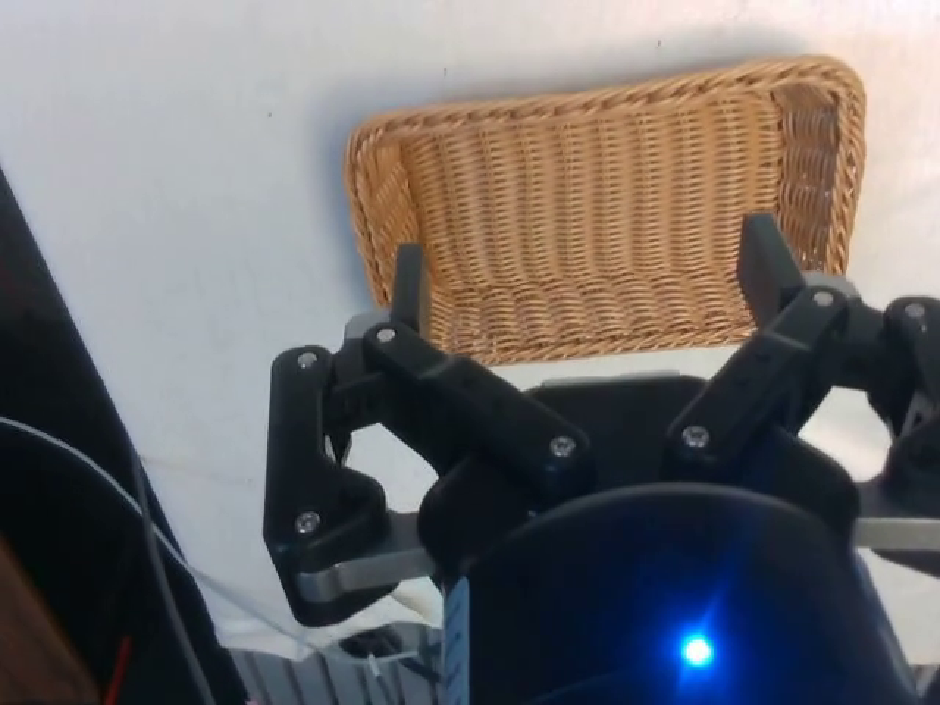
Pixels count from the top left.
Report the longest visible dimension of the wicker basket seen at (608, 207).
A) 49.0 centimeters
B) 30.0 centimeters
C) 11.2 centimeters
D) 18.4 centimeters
B

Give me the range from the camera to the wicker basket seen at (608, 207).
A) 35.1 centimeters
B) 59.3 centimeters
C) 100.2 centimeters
B

